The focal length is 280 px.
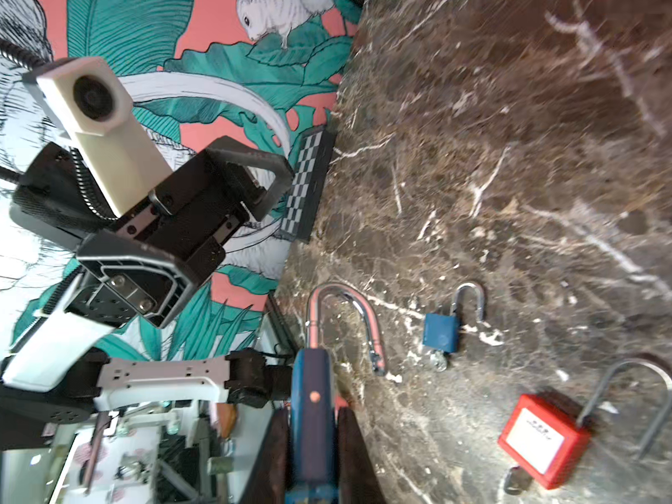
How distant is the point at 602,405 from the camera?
0.687 feet

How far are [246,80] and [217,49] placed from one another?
0.079 meters

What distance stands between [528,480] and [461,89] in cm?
38.3

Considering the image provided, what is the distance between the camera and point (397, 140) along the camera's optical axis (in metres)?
0.459

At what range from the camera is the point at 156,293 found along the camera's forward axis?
6.51 inches

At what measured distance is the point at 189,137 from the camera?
0.620 meters

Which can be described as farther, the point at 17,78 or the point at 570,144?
the point at 17,78

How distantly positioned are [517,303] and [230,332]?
751 mm

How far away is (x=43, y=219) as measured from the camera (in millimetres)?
203

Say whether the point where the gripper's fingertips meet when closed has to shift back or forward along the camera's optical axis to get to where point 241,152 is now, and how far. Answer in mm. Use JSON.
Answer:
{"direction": "forward", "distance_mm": 95}

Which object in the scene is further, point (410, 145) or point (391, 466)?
point (410, 145)

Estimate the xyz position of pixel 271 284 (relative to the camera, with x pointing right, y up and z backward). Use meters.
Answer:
(-0.196, -0.092, -0.823)

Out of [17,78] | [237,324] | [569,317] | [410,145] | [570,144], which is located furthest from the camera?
[237,324]

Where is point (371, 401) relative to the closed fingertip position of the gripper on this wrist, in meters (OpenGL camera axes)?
(0.057, -0.139, -0.297)

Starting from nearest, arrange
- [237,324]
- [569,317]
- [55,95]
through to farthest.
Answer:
[55,95], [569,317], [237,324]

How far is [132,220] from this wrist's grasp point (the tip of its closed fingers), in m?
0.171

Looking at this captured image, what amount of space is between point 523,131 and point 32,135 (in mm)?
799

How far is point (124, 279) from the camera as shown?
0.513ft

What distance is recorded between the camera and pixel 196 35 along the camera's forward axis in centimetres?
57.7

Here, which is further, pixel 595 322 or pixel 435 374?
pixel 435 374

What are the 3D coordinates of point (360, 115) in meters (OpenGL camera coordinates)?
(0.046, 0.250, -0.573)

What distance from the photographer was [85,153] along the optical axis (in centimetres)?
15.5

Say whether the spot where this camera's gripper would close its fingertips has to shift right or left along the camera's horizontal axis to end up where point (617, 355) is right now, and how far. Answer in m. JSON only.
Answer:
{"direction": "right", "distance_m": 0.200}

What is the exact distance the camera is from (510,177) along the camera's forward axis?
29.9cm

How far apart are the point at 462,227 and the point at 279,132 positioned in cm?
53.6

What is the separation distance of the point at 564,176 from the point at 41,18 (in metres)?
0.812

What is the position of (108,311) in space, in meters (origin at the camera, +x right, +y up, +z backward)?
(-0.232, -0.056, -0.264)
